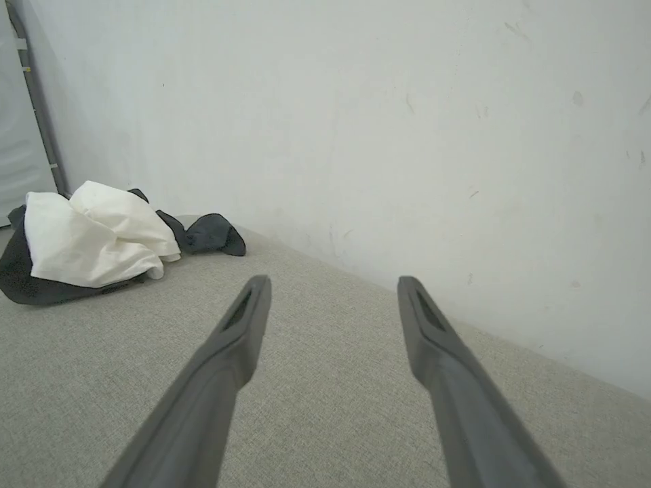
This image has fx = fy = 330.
Please verify whether the lens is less than 30 inches from the spot at pixel (633, 282). True or false?
Answer: True
Please report the distance between the lens and the spot at pixel (329, 322).
Answer: 14.0 inches
What's the 3D distance the spot at pixel (395, 101) to the spot at pixel (633, 282)?
Answer: 14.7 inches
Which one is farther, camera-wise: the spot at pixel (426, 177) or the spot at pixel (639, 162)?
Answer: The spot at pixel (426, 177)
Tell me if the spot at pixel (395, 101) is nearer to the camera than 45 inches. True or false?
Answer: True
From the camera, how far is the spot at pixel (9, 293)?
Answer: 13.4 inches
